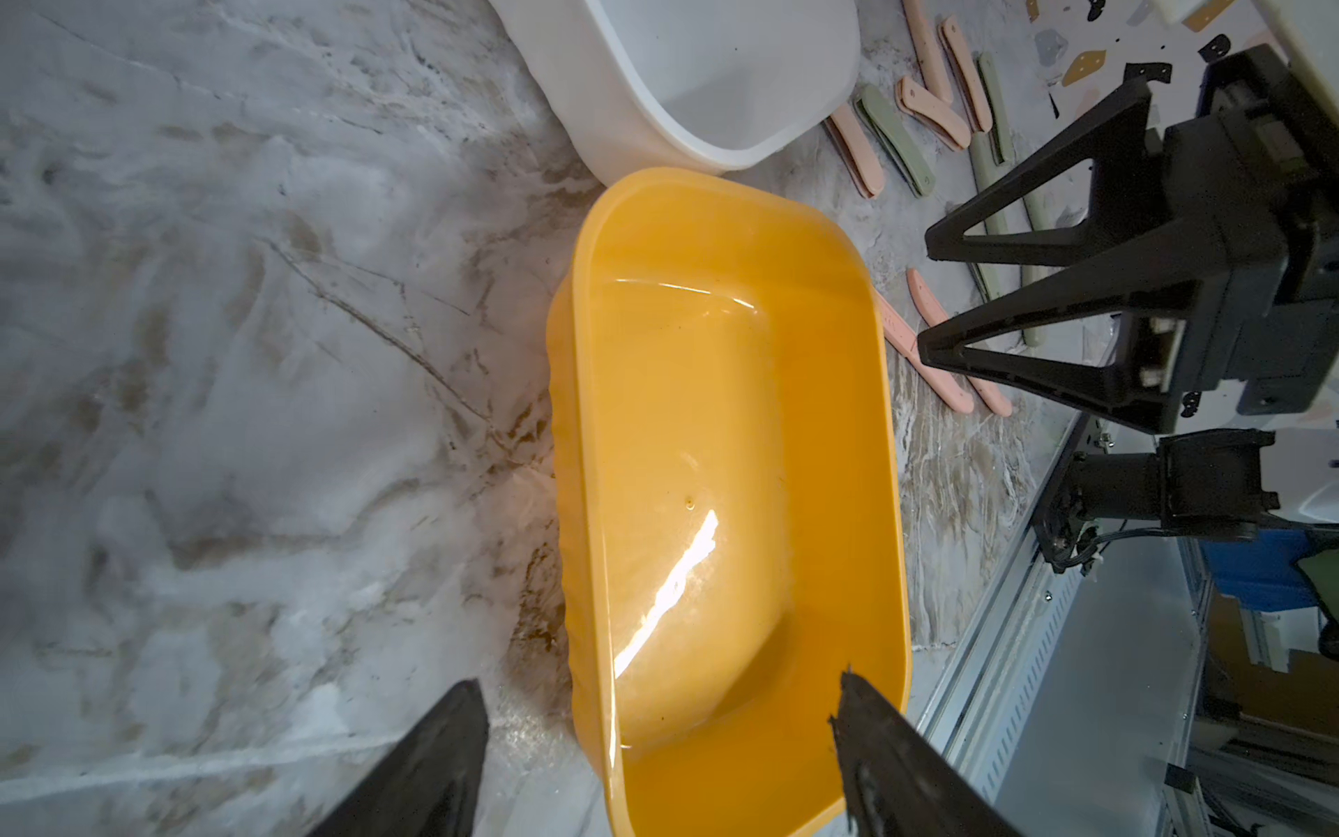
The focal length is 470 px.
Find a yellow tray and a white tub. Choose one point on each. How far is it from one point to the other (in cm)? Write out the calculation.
Yellow tray: pixel (727, 466), depth ≈ 24.8 cm
White tub: pixel (676, 82), depth ≈ 25.2 cm
Difference across the image ≈ 19.4 cm
Depth difference = 25.2 - 24.8 = 0.4 cm
Distance = √(difference across the image² + depth difference²) = √(19.4² + 0.4²) = 19.4 cm
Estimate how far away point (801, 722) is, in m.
0.233
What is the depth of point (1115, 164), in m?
0.175
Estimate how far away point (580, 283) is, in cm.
14.5
